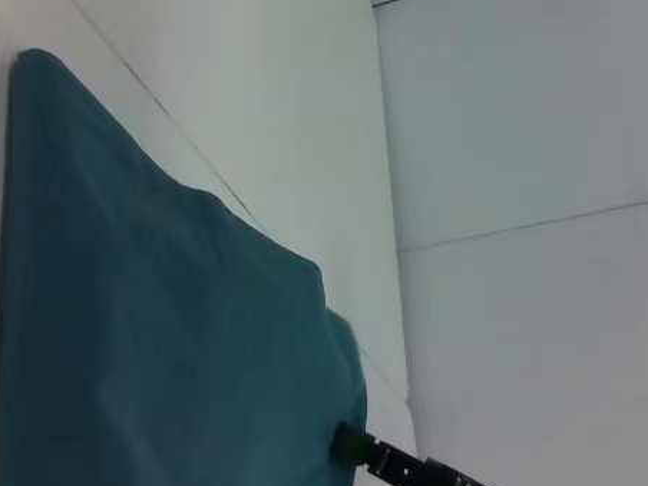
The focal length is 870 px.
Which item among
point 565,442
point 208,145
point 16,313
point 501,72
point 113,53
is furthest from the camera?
point 501,72

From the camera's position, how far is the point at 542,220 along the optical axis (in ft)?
3.257

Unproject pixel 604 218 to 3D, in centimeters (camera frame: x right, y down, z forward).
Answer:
(30.5, -2.7, 96.5)

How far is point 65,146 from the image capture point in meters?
0.336

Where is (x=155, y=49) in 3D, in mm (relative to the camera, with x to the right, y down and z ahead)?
(-94, -109, 485)

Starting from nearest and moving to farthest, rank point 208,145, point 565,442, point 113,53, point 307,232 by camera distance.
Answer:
point 113,53, point 208,145, point 307,232, point 565,442

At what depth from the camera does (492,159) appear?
3.452 feet

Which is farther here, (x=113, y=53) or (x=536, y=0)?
(x=536, y=0)

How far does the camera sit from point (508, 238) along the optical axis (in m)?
0.999

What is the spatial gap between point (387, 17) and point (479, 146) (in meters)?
0.267

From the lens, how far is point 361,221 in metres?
0.902

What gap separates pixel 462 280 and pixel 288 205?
38.5cm

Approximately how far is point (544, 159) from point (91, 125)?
758 mm

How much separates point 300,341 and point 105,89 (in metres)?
0.180

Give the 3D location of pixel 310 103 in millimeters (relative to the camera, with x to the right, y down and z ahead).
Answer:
(-12, -128, 795)

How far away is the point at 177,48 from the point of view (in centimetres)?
51.6

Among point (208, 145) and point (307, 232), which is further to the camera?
point (307, 232)

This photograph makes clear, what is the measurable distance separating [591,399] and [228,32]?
0.531 meters

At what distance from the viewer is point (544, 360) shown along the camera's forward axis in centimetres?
92.5

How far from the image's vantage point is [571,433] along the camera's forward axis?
88.6cm

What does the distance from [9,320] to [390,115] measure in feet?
2.886

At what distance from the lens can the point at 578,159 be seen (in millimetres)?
1008
